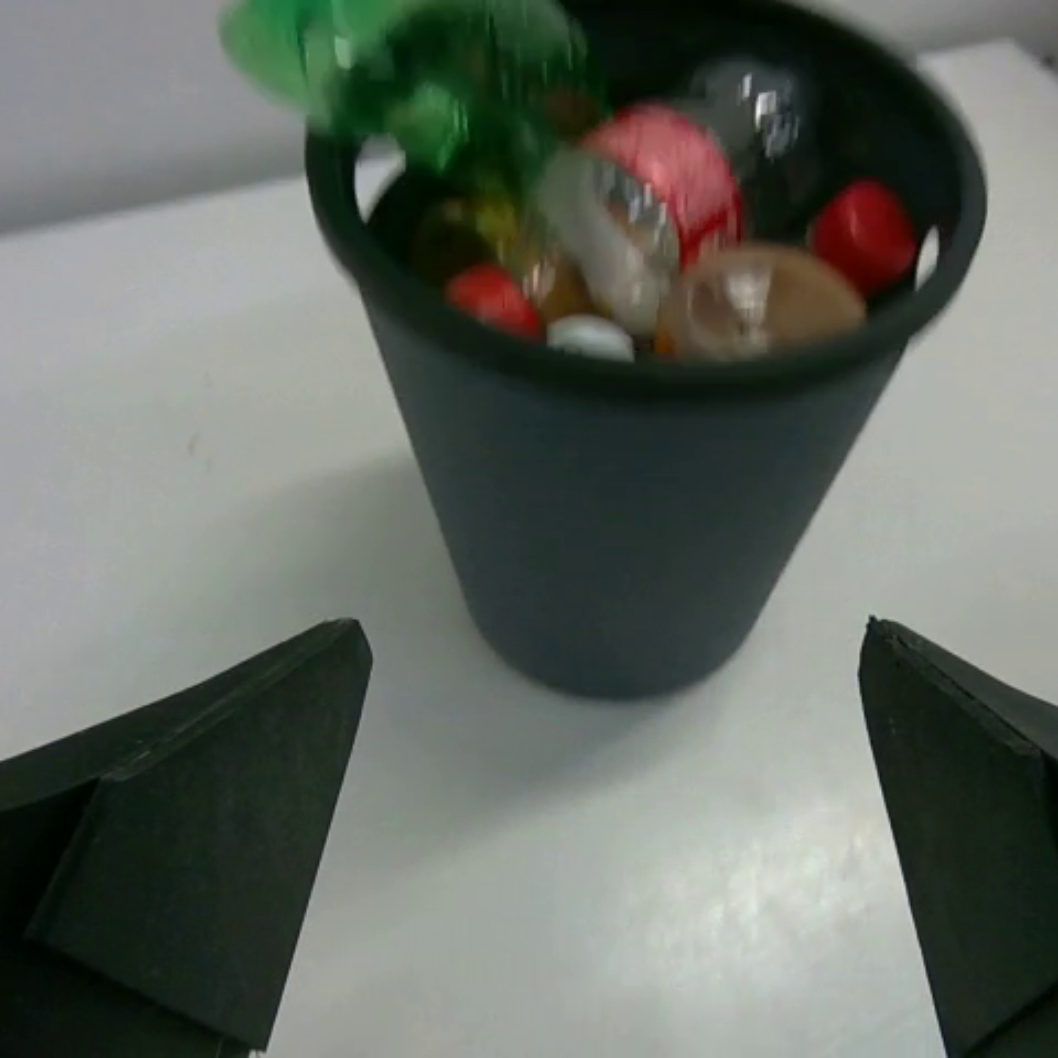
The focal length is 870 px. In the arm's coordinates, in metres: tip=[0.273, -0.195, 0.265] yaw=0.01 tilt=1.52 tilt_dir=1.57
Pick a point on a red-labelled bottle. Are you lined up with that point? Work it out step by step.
Red-labelled bottle: at (668, 166)
Going straight down, the gripper lands at: (575, 947)
Offset right in the picture ≈ 0.017 m
Offset up in the picture ≈ 0.161 m
Picture right, in the arm's axes = (cos(yaw), sin(yaw)) = (cos(0.01), sin(0.01)) = (1.000, 0.010)
Picture up, in the arm's axes = (-sin(yaw), cos(yaw)) = (-0.010, 1.000)
Move = offset right × picture right + offset up × picture up = 0.017 × (1.000, 0.010) + 0.161 × (-0.010, 1.000) = (0.015, 0.161) m
New position = tip + move = (0.273, -0.195) + (0.015, 0.161) = (0.288, -0.034) m
Length of the move = √(0.015² + 0.161²) = 0.162 m
Lined up (within 0.02 m)? 0.162 ≥ 0.02, so no
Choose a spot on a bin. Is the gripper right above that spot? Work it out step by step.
Bin: at (635, 530)
Going straight down, the gripper lands at: (575, 947)
Offset right in the picture ≈ 0.013 m
Offset up in the picture ≈ 0.091 m
Picture right, in the arm's axes = (cos(yaw), sin(yaw)) = (cos(0.01), sin(0.01)) = (1.000, 0.010)
Picture up, in the arm's axes = (-sin(yaw), cos(yaw)) = (-0.010, 1.000)
Move = offset right × picture right + offset up × picture up = 0.013 × (1.000, 0.010) + 0.091 × (-0.010, 1.000) = (0.012, 0.091) m
New position = tip + move = (0.273, -0.195) + (0.012, 0.091) = (0.285, -0.104) m
Length of the move = √(0.012² + 0.091²) = 0.092 m
Lined up (within 0.02 m)? 0.092 ≥ 0.02, so no
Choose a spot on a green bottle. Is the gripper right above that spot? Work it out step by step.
Green bottle: at (404, 67)
Going straight down, the gripper lands at: (575, 947)
Offset right in the picture ≈ -0.054 m
Offset up in the picture ≈ 0.145 m
Picture right, in the arm's axes = (cos(yaw), sin(yaw)) = (cos(0.01), sin(0.01)) = (1.000, 0.010)
Picture up, in the arm's axes = (-sin(yaw), cos(yaw)) = (-0.010, 1.000)
Move = offset right × picture right + offset up × picture up = -0.054 × (1.000, 0.010) + 0.145 × (-0.010, 1.000) = (-0.055, 0.144) m
New position = tip + move = (0.273, -0.195) + (-0.055, 0.144) = (0.218, -0.051) m
Length of the move = √((-0.055)² + 0.144²) = 0.154 m
Lined up (within 0.02 m)? 0.154 ≥ 0.02, so no
